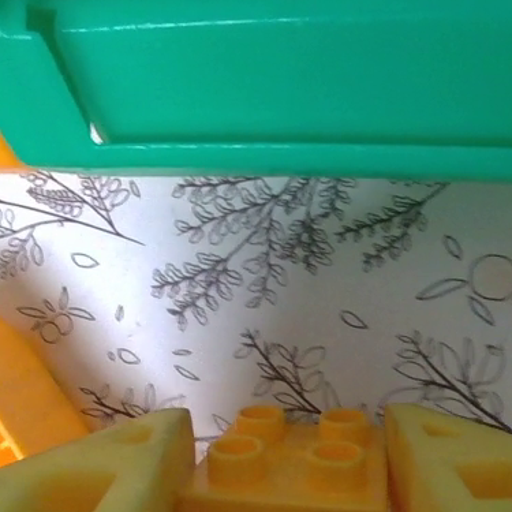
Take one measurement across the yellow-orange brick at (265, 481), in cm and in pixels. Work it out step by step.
True size ≈ 2.9 cm
Endpoints: (193, 481), (387, 481)
Size in pixels = 387 − 193 = 194 px
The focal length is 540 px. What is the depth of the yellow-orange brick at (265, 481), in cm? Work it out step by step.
Distance from the camera = focal length × true size ÷ size in pixels = 540 × 2.9 ÷ 194 = 8.1 cm
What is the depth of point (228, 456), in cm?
8.0
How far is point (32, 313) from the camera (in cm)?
12.3
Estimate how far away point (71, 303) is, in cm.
12.1
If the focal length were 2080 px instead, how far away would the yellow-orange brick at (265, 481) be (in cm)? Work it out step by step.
Distance from the camera = focal length × true size ÷ size in pixels = 2080 × 2.9 ÷ 194 = 31.1 cm
